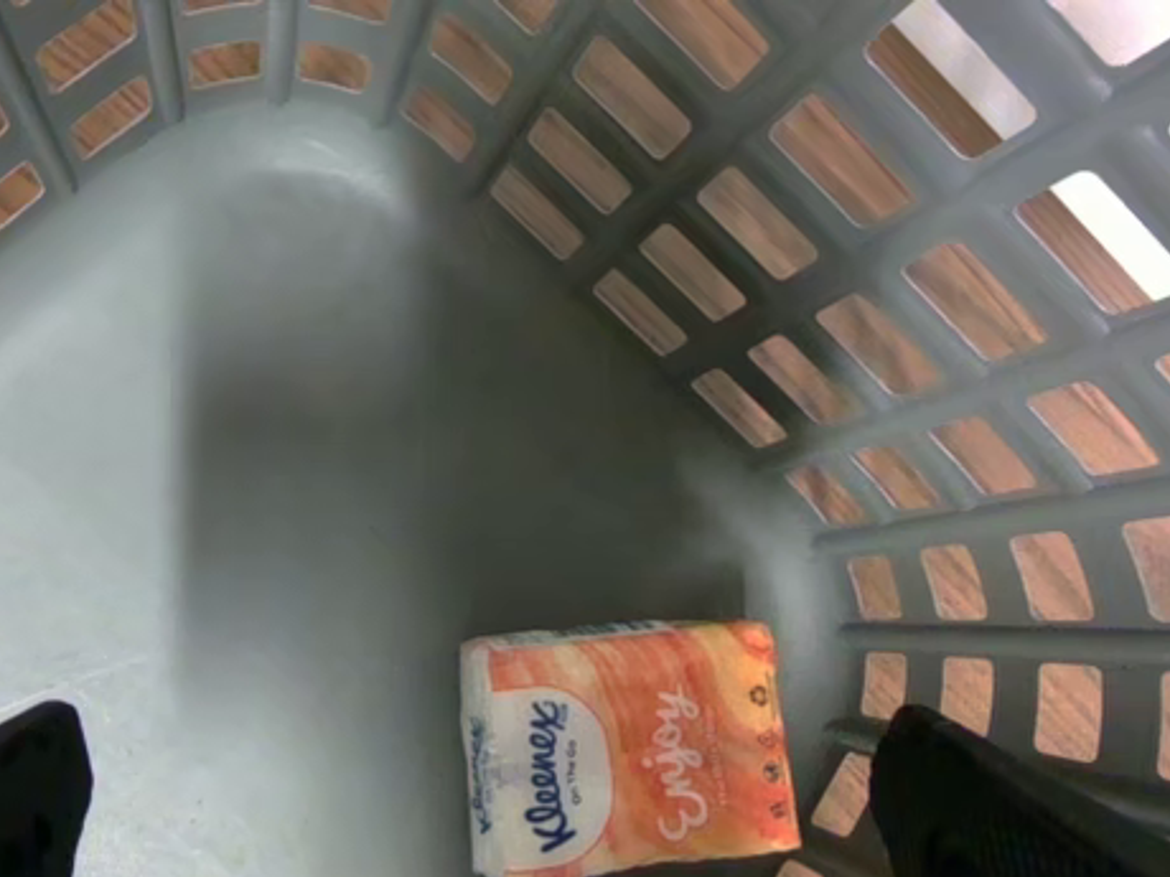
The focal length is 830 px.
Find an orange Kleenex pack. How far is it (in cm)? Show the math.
Pixel: (629, 748)
Edge pixels: (468, 770), (784, 731)
Apparent size = √((784 - 468)² + (770 - 731)²) = 318 px
Physical size ≈ 7.4 cm
Distance from the camera = focal length · physical size / apparent size = 830 · 7.4 / 318 = 19.3 cm
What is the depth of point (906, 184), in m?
0.14
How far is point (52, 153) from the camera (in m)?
0.17
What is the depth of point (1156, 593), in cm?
15.3
